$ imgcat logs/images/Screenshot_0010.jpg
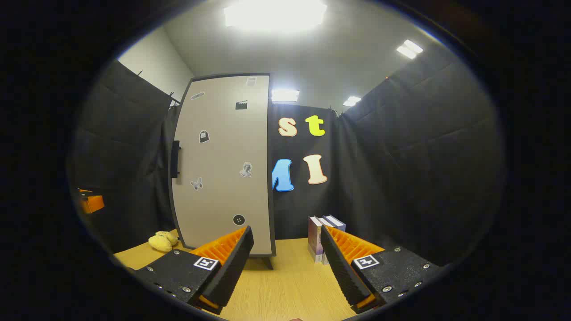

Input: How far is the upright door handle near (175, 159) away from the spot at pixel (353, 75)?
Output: 314.4 cm
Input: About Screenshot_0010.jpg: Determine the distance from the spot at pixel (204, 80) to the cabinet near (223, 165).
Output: 47.1 cm
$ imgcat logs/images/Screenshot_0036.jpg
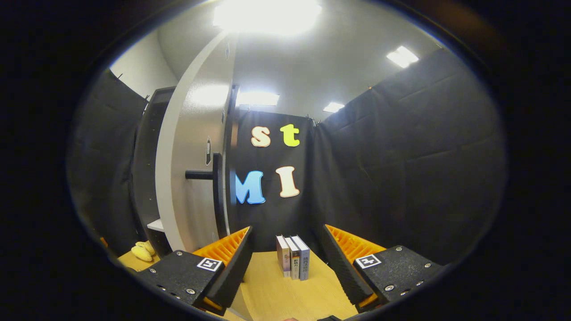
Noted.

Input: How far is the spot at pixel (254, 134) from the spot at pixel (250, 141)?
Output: 8.9 cm
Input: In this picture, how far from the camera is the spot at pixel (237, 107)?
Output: 47.1 cm
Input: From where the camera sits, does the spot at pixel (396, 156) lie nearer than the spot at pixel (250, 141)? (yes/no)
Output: yes
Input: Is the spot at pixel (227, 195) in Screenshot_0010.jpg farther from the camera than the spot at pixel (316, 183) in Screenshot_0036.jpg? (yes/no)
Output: no
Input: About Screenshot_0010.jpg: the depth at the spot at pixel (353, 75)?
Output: 208.4 cm
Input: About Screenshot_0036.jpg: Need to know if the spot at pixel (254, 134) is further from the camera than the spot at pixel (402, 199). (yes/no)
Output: yes
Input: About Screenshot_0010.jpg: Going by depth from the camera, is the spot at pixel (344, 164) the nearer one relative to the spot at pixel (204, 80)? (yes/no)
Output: no
